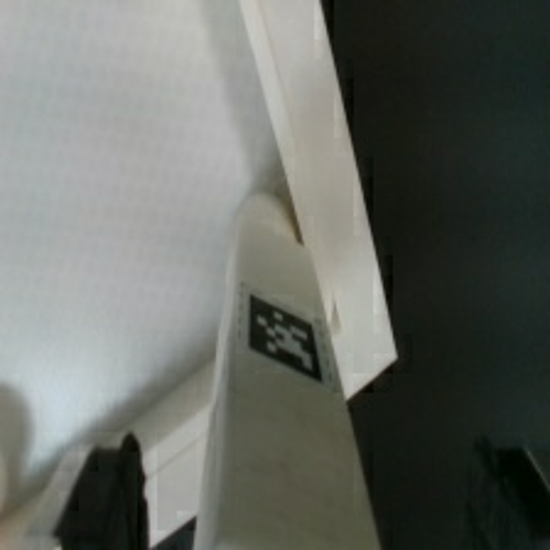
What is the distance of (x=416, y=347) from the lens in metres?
0.211

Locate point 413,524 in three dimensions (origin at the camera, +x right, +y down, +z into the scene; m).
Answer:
(0.081, 0.086, 0.235)

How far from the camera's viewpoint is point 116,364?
0.649 feet

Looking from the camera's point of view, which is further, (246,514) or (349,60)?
(349,60)

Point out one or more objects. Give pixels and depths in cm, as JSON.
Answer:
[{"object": "black-and-white tag", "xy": [286, 337], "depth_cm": 10.9}, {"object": "white plastic rectangular tabletop panel", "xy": [123, 197], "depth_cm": 18.1}]

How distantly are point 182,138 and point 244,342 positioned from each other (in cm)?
9.8

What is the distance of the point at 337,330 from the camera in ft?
0.575

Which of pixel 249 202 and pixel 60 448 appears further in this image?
pixel 60 448

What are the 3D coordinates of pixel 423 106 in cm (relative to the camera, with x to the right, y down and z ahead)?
(6.9, -4.4, 18.5)

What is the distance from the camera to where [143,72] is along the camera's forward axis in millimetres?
171

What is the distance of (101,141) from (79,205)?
0.068 ft

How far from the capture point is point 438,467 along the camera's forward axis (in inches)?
9.00

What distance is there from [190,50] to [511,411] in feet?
0.681

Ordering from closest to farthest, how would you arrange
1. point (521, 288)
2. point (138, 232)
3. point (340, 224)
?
point (340, 224) < point (138, 232) < point (521, 288)

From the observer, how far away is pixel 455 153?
19.1cm

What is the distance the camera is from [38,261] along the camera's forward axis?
0.604ft

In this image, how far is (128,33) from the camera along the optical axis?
168 mm

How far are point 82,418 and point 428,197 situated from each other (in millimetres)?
188
